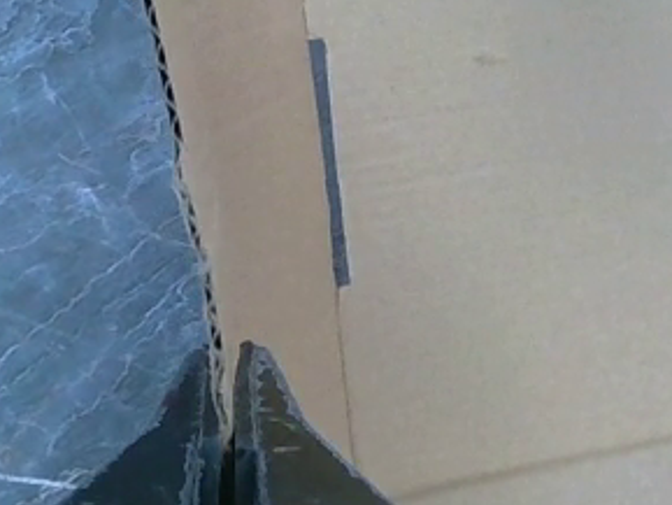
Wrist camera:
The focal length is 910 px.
Looking through the camera, the spot at (577, 68) is about 220 millimetres away.
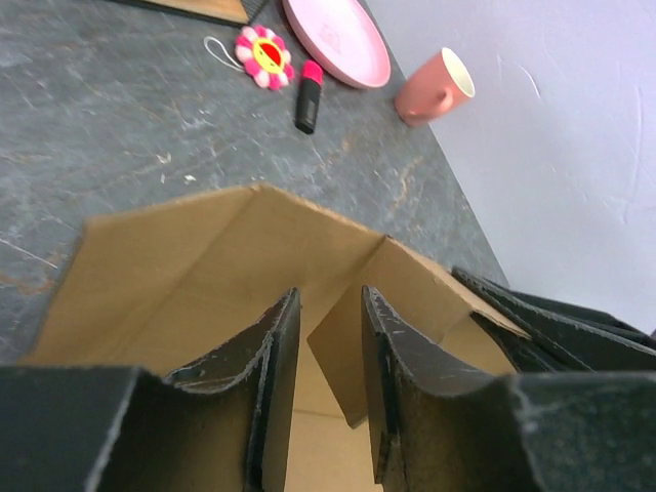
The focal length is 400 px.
Looking through the camera, the dark grey stone-look table at pixel (103, 123) is about 292 millimetres away.
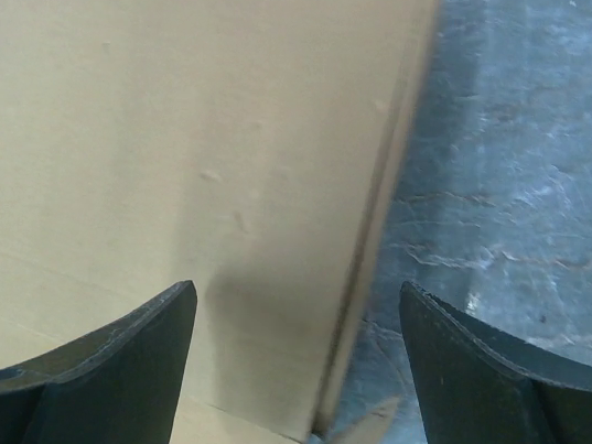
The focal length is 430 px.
Looking through the camera, the spot at (278, 60) is about 167 millimetres away.
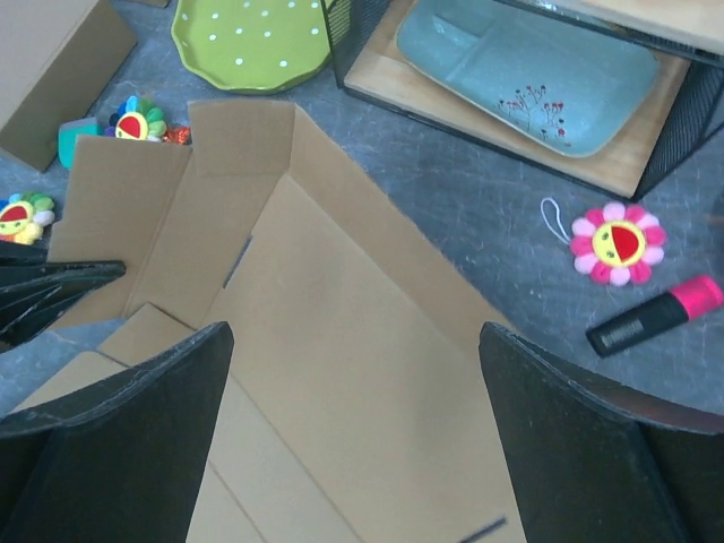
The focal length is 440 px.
Looking through the camera, the pink marker at pixel (662, 312) is about 343 millimetres away.
